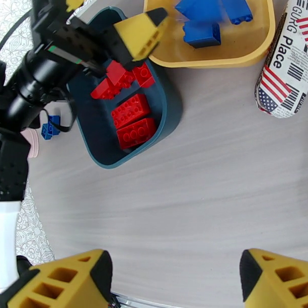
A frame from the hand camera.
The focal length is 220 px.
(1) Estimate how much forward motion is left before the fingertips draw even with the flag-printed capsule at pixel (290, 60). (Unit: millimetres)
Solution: 159 mm.
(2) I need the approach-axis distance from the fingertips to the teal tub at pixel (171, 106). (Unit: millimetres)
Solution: 189 mm.
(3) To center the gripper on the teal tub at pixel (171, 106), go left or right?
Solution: Left.
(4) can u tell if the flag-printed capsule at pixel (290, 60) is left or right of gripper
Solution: Right.
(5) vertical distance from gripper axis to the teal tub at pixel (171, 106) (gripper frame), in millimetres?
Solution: Up by 23 mm.
